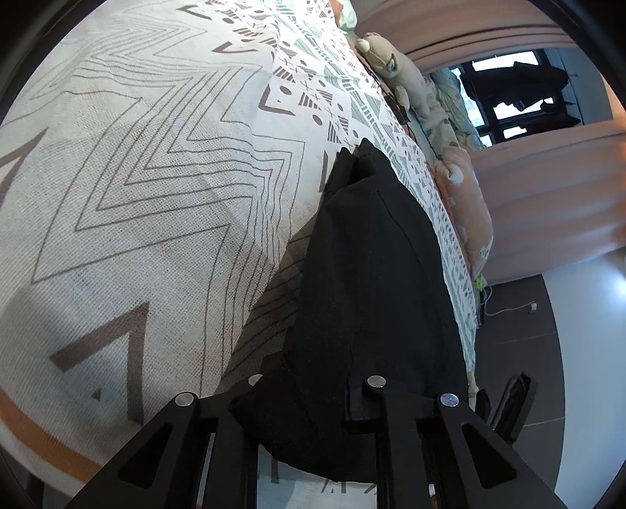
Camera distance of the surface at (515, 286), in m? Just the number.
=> 1.627
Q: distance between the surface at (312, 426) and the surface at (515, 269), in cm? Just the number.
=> 232.2
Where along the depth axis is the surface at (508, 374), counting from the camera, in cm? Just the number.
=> 121.2
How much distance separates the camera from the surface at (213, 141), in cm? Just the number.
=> 9.7
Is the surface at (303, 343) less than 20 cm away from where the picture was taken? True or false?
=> True.
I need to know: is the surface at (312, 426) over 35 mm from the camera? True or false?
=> True.
